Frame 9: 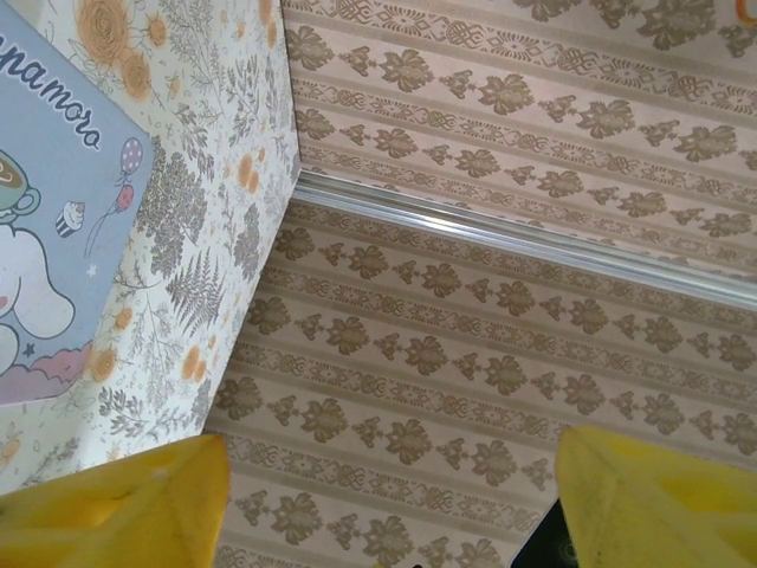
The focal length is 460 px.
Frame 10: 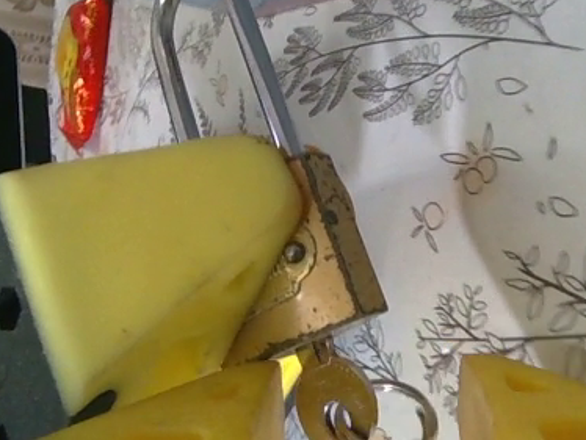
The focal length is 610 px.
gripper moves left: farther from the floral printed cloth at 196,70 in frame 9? no
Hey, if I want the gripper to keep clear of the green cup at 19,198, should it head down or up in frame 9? down
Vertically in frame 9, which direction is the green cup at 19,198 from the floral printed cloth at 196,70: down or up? down
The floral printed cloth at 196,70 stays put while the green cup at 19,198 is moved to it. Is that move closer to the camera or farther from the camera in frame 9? farther
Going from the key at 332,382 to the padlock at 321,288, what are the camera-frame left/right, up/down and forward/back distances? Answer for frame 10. left 0.1 cm, then up 1.4 cm, then back 0.2 cm
